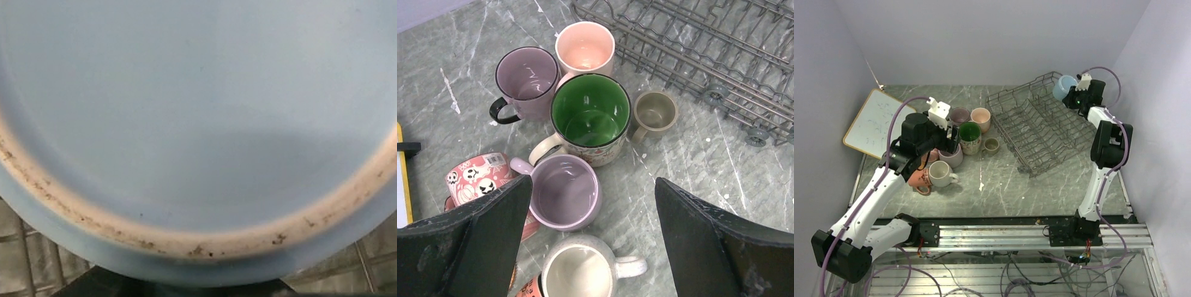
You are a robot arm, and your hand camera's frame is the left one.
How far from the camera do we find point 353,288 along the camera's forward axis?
210mm

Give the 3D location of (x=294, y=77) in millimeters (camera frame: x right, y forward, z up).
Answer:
(17, 86, 13)

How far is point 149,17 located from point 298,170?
3.9 centimetres

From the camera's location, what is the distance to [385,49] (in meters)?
0.09

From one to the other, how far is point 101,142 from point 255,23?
3.6 centimetres

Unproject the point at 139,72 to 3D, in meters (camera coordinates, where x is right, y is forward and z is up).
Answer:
(-0.011, 0.088, 0.014)

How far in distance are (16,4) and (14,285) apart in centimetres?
18.3

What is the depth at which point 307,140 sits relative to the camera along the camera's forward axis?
0.275ft

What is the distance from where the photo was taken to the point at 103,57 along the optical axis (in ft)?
0.29

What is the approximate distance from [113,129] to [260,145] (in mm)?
27

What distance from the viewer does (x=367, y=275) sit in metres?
0.21

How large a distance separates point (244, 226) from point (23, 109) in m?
0.04

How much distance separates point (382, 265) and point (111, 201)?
16.6cm

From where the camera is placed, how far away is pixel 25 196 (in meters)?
0.09

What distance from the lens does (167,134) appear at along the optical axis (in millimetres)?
86

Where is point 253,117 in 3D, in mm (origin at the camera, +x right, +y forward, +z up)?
(10, 85, 5)

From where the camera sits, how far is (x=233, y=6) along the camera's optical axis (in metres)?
0.09

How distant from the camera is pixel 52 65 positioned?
8.8 cm
